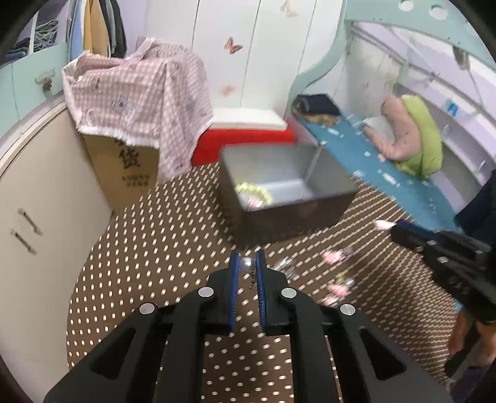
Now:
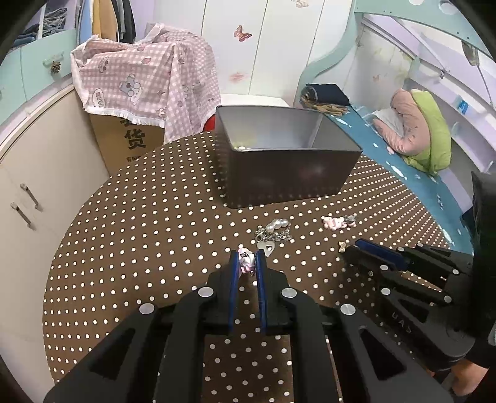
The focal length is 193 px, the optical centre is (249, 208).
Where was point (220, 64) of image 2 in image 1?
[211, 78]
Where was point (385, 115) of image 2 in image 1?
[375, 123]
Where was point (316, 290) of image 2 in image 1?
hidden
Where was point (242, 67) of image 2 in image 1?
[233, 80]
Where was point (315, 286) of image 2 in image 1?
hidden
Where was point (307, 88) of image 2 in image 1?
[298, 99]
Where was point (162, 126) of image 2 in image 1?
[157, 147]
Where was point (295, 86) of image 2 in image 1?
[286, 97]
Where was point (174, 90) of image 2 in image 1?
[168, 110]
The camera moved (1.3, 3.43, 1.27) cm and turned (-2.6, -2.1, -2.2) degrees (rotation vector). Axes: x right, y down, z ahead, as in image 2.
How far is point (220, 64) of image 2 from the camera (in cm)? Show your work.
In image 1: (211, 78)
Lens distortion: too large to triangulate
Depth by eye ≈ 106.8 cm
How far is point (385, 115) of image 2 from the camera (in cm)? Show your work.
In image 1: (375, 123)
Lens distortion: too large to triangulate
Depth by eye ≈ 108.5 cm
